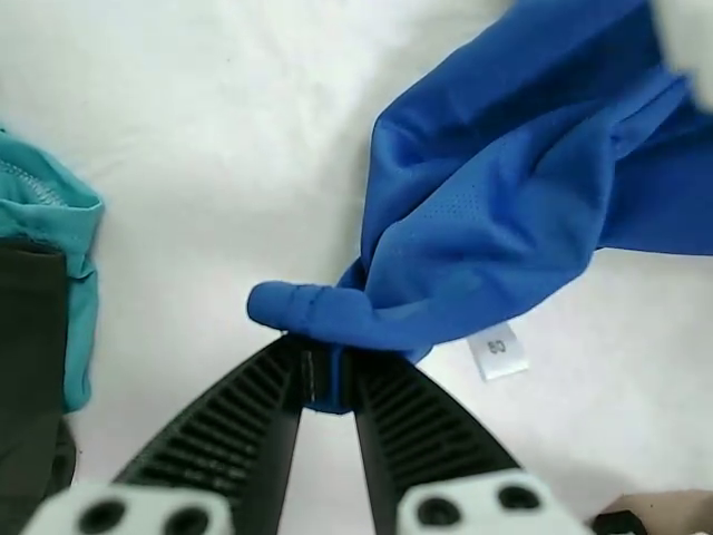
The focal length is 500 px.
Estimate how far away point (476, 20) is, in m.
0.171
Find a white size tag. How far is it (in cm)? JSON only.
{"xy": [496, 348], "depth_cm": 20.2}
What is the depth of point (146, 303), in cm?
21.6
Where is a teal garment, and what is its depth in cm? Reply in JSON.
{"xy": [48, 206], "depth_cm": 19.1}
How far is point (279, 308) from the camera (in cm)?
12.3
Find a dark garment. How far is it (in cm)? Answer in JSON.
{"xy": [36, 439], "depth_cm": 20.3}
